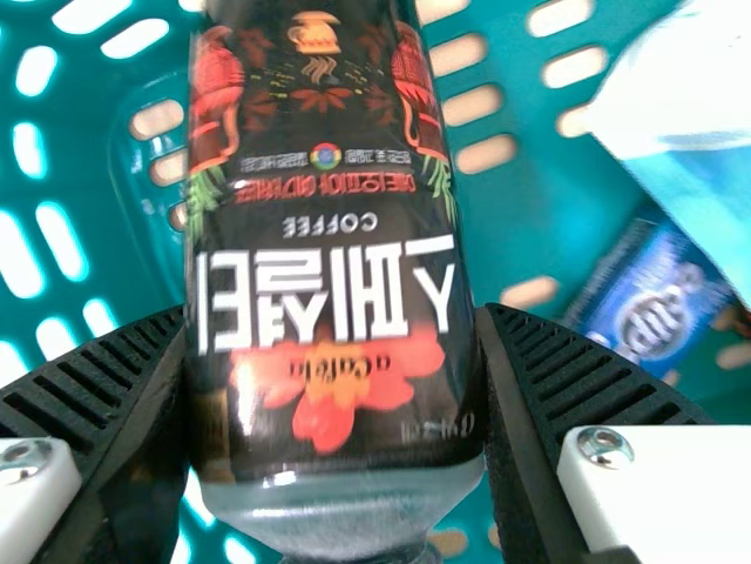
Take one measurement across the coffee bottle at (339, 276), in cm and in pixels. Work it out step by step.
Real span ~ 5.8 cm
Endpoints: (186, 283), (463, 271)
Apparent span = sqrt((463 - 186)**2 + (283 - 271)**2) = 277 px
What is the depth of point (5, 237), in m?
0.130
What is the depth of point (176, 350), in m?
0.098
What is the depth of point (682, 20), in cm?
11.9
